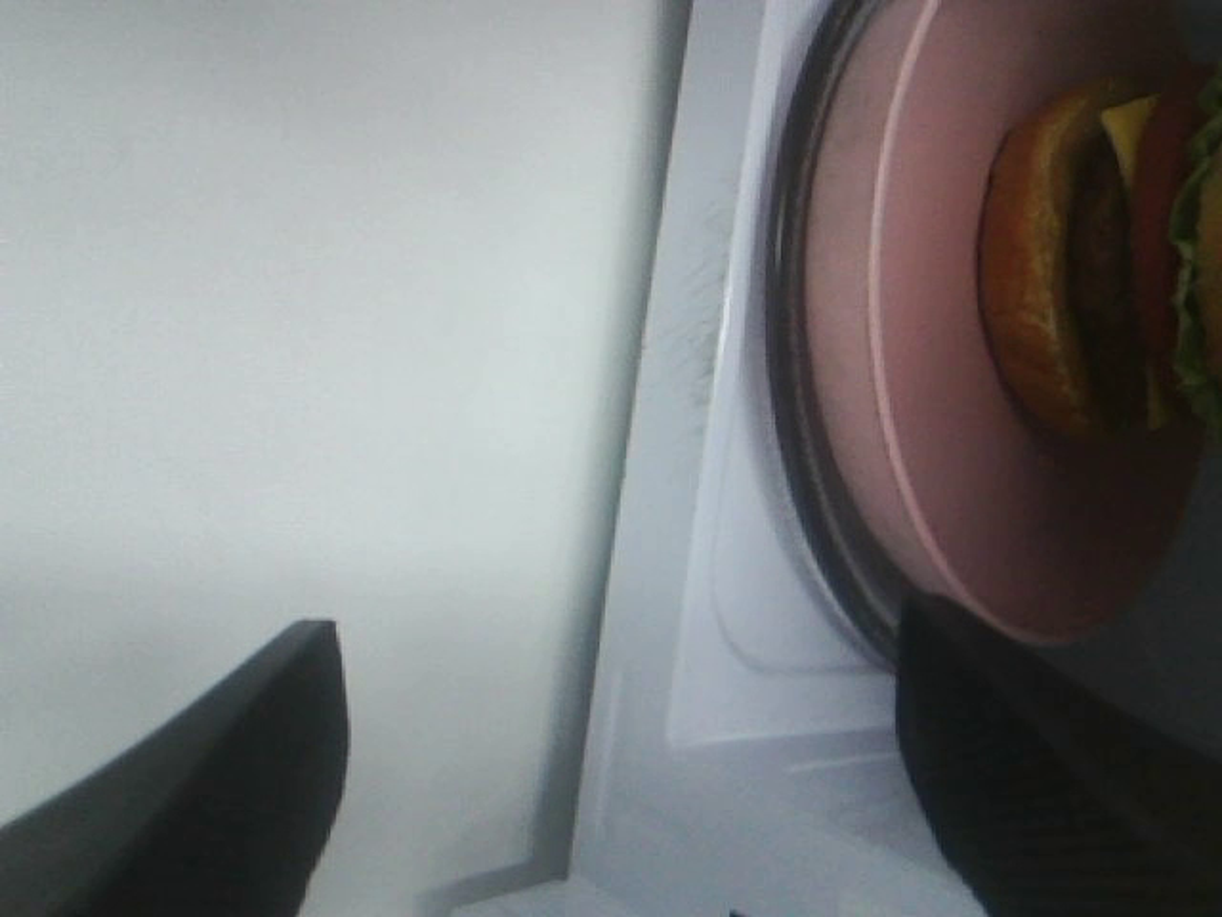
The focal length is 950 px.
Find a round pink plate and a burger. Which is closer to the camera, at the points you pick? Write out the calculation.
Round pink plate: pixel (1041, 533), depth ≈ 27.2 cm
Burger: pixel (1100, 218), depth ≈ 24.2 cm
Compare the depths: 24.2 < 27.2
Closer to the camera: burger
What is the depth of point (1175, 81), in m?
0.24
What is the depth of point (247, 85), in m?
0.20
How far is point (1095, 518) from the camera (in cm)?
28.3
